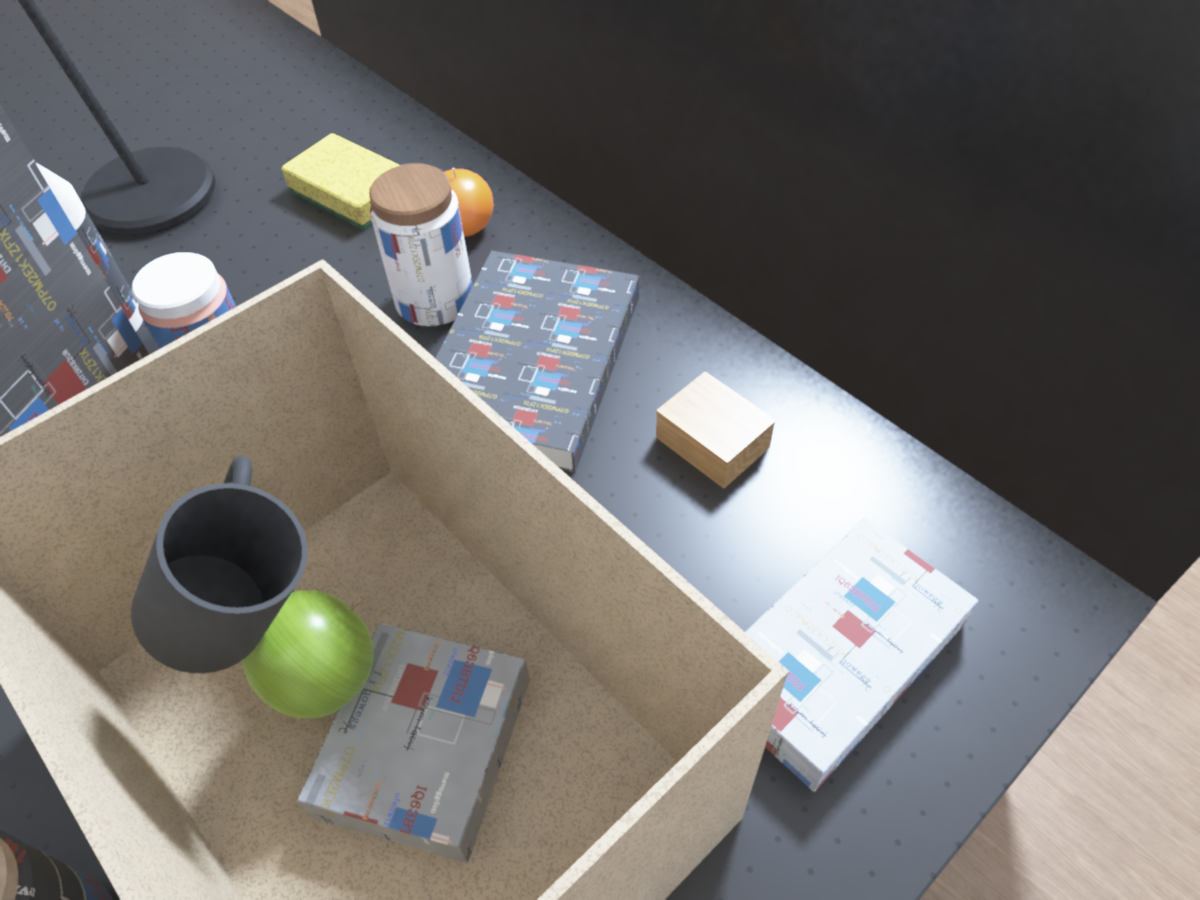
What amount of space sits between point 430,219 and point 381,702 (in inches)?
15.30

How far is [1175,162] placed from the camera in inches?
27.18

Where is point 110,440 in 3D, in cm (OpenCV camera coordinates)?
(-28.8, -0.6, 55.1)

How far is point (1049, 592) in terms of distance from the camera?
2.224ft

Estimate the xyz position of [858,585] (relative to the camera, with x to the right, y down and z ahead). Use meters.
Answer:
(0.178, 0.093, 0.644)

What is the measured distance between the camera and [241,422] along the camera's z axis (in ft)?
2.014

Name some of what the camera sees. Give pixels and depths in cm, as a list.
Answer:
- jar (421, 242): 77.7 cm
- mug (219, 567): 55.9 cm

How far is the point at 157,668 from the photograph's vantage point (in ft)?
2.157

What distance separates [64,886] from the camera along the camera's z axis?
507 millimetres

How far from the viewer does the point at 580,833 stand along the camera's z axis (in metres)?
0.582

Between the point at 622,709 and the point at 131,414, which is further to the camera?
the point at 622,709

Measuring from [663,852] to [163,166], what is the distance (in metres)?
0.878

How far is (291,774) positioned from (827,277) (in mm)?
742

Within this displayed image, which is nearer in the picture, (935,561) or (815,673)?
(815,673)

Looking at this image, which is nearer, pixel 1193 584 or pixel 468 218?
pixel 468 218

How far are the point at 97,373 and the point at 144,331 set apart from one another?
0.475ft

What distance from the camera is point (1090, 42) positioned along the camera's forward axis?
2.255ft

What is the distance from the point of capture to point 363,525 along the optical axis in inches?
28.57
